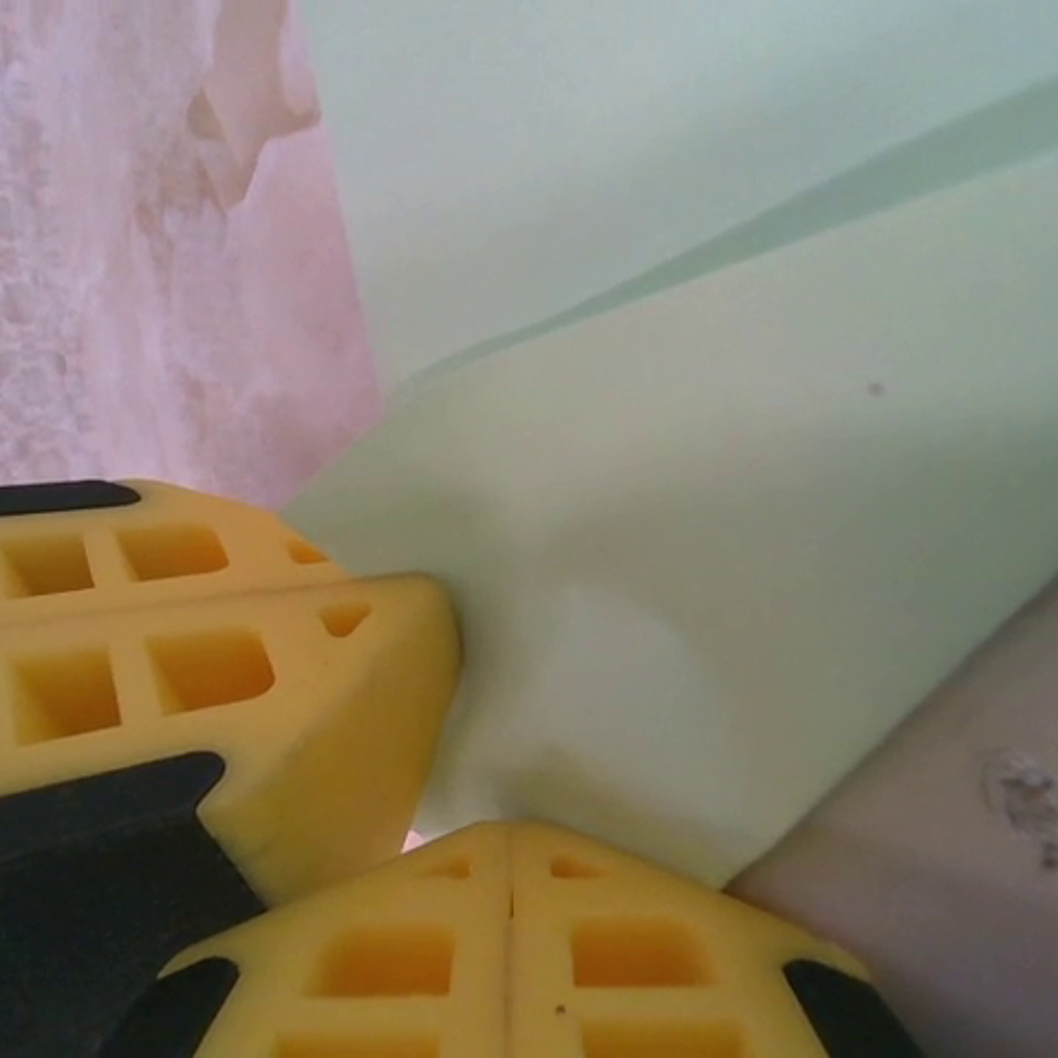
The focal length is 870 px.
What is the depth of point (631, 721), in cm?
7.7
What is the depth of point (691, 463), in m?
0.066
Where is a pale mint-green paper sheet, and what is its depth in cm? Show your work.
Location: (724, 512)
Endpoints: (738, 265), (903, 714)
Size in the image = √((903 − 738)² + (714 − 265)²) = 478 px
Actual size ≈ 3.3 cm
Distance from the camera = focal length × actual size / size in the image = 870 × 3.3 / 478 = 6.0 cm
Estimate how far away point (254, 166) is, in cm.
12.1
